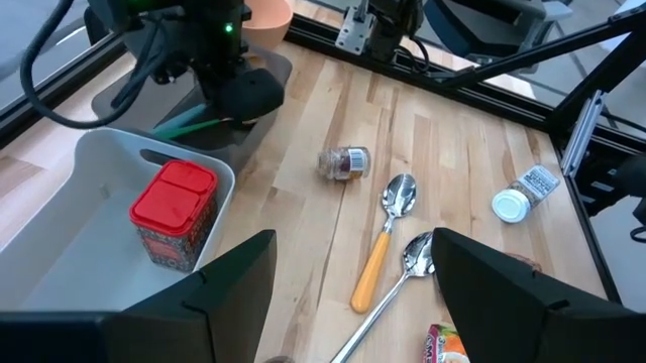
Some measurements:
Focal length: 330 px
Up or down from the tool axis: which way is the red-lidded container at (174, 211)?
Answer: Down.
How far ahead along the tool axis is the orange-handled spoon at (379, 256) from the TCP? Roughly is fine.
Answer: 9 in.
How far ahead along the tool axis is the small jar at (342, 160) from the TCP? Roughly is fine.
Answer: 11 in.
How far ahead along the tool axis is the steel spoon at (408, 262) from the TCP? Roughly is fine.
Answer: 8 in.
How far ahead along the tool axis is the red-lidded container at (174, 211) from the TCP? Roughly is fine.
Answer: 5 in.
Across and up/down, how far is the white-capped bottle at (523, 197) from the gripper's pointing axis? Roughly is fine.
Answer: 10 in right and 4 in down.
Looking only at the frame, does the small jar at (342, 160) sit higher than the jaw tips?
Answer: Yes.
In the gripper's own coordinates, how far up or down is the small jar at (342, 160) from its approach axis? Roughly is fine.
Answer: 2 in down.
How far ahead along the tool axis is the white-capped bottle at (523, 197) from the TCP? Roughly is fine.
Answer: 12 in.
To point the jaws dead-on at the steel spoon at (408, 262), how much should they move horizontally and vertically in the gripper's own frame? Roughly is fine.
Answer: 3 in right and 6 in down.
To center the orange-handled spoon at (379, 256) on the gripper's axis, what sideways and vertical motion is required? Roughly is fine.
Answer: 2 in right and 6 in down.
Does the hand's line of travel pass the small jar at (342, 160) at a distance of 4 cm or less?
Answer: No.
